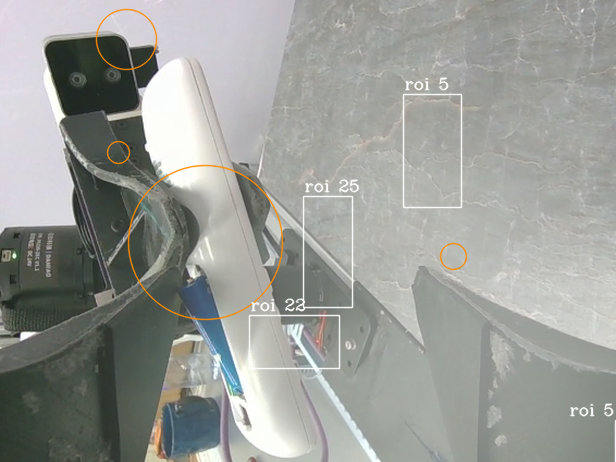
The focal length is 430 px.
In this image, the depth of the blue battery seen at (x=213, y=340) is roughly 0.145 m.
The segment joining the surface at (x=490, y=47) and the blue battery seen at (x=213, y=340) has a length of 0.273 m.
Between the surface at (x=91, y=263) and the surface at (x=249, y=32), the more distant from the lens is the surface at (x=249, y=32).
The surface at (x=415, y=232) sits 0.353 m from the camera.
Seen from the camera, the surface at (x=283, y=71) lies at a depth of 0.574 m.
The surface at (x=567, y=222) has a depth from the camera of 0.246 m.
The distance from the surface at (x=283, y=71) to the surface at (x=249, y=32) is 0.090 m.
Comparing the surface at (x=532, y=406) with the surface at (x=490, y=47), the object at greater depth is the surface at (x=490, y=47).
